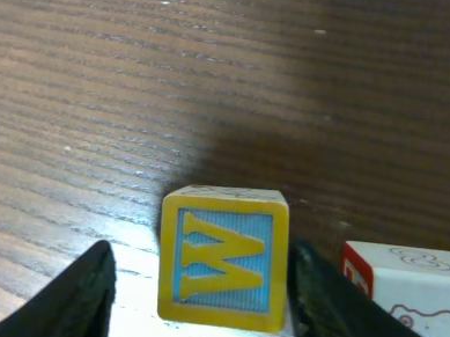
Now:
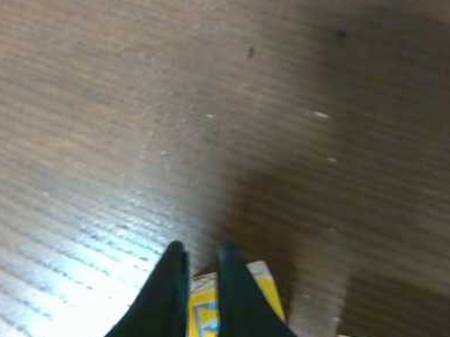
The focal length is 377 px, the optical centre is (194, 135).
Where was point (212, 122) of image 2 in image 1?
[169, 9]
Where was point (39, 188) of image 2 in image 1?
out of view
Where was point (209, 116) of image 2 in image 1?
[165, 3]
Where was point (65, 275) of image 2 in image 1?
[24, 210]
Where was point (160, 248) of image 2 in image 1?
[125, 166]
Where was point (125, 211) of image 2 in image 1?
[81, 130]
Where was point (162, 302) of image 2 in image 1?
on the gripper
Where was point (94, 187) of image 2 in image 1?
[42, 107]
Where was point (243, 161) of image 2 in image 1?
[211, 50]
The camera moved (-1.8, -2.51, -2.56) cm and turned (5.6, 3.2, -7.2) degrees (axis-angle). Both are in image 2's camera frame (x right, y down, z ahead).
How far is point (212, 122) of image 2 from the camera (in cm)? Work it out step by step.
Match in image 1: (169, 9)
Lens distortion: small
Corrected for the turn = (169, 9) rotated by (-5.6, -3.2, 7.2) degrees = (162, 45)
Shift in y = 45 - 122 = -77 px
Pixels from centre = 45 - 135 = -90 px
Depth = (focal length * move down - pixels from centre * move ahead) / shift = (377 * (-2.51) - (-90) * (-2.56)) / (-77) = (-946.27 - 230.4) / (-77) = -1176.67 / (-77) = 15.3 cm
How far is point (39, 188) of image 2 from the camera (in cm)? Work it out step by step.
Match in image 1: out of view, so can't triangulate
Depth by eye ≈ 15.5 cm
